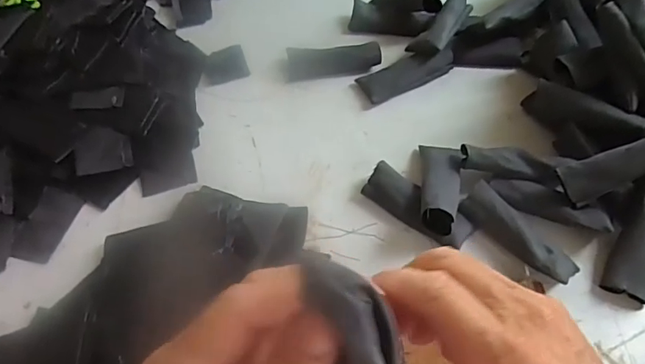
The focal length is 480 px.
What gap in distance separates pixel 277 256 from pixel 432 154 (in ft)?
0.581

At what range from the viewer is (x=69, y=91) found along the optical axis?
50.5 cm

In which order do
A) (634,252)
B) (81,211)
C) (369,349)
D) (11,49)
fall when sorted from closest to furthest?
(369,349) < (634,252) < (81,211) < (11,49)

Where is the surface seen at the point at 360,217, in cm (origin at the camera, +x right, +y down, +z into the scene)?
(3.6, 3.3, 45.4)

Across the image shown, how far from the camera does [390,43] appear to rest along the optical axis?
59.7cm

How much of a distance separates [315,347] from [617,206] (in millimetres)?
377

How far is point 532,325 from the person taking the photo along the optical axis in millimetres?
165

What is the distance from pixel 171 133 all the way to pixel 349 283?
41.3 cm

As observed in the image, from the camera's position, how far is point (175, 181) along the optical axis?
48.6 centimetres

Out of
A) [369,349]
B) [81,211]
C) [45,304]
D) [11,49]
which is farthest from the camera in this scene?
[11,49]

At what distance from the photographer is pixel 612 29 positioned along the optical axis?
0.421m

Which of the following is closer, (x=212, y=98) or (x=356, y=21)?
(x=212, y=98)

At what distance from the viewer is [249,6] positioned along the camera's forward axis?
2.107 feet

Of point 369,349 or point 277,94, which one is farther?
point 277,94

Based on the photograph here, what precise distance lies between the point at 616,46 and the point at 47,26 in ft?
1.912

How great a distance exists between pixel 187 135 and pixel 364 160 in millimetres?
190

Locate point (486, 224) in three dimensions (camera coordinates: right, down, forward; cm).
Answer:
(14.3, 3.7, 42.2)

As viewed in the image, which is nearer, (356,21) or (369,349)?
(369,349)

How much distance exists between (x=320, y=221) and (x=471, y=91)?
0.230 meters

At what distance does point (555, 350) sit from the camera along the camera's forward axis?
6.32 inches

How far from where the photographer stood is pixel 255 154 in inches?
19.95

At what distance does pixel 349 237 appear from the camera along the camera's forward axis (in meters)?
0.443

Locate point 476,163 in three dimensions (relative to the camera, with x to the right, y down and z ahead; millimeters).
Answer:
(141, -16, 441)
